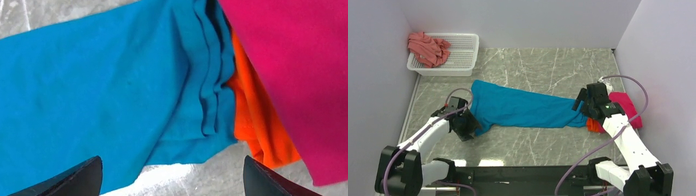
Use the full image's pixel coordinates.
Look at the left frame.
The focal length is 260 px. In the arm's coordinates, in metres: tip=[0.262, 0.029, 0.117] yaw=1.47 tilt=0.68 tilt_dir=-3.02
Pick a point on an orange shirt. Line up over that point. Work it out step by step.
Orange shirt: pixel (256, 127)
Where the gripper would land: (194, 130)
Offset right in the image ≈ 0.052 m
Offset up in the image ≈ 0.009 m
Image right, in the arm's axes = (cos(yaw), sin(yaw)) = (cos(1.47), sin(1.47)) = (0.101, 0.995)
Image up, in the arm's axes = (-sin(yaw), cos(yaw)) = (-0.995, 0.101)
Move = offset right · image right + offset up · image up = 0.052 · (0.101, 0.995) + 0.009 · (-0.995, 0.101) = (-0.004, 0.053) m
New position = tip + move = (0.262, 0.029) + (-0.004, 0.053) = (0.258, 0.082) m
Distance to move = √((-0.004)² + 0.053²) = 0.053 m
Lined up to begin with (within 0.02 m)? 0.053 ≥ 0.02, so no
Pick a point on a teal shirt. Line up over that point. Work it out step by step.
Teal shirt: pixel (82, 93)
Where the gripper would land: (194, 130)
Offset right in the image ≈ -0.114 m
Offset up in the image ≈ 0.032 m
Image right, in the arm's axes = (cos(yaw), sin(yaw)) = (cos(1.47), sin(1.47)) = (0.101, 0.995)
Image up, in the arm's axes = (-sin(yaw), cos(yaw)) = (-0.995, 0.101)
Move = offset right · image right + offset up · image up = -0.114 · (0.101, 0.995) + 0.032 · (-0.995, 0.101) = (-0.043, -0.110) m
New position = tip + move = (0.262, 0.029) + (-0.043, -0.110) = (0.219, -0.081) m
Distance to move = √((-0.043)² + (-0.110)²) = 0.118 m
Lined up to begin with (within 0.02 m)? 0.118 ≥ 0.02, so no
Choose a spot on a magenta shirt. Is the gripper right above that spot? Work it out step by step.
Magenta shirt: pixel (308, 60)
Where the gripper would land: (194, 130)
Offset right in the image ≈ 0.077 m
Offset up in the image ≈ 0.059 m
Image right, in the arm's axes = (cos(yaw), sin(yaw)) = (cos(1.47), sin(1.47)) = (0.101, 0.995)
Image up, in the arm's axes = (-sin(yaw), cos(yaw)) = (-0.995, 0.101)
Move = offset right · image right + offset up · image up = 0.077 · (0.101, 0.995) + 0.059 · (-0.995, 0.101) = (-0.051, 0.083) m
New position = tip + move = (0.262, 0.029) + (-0.051, 0.083) = (0.211, 0.112) m
Distance to move = √((-0.051)² + 0.083²) = 0.097 m
Lined up (within 0.02 m)? 0.097 ≥ 0.02, so no
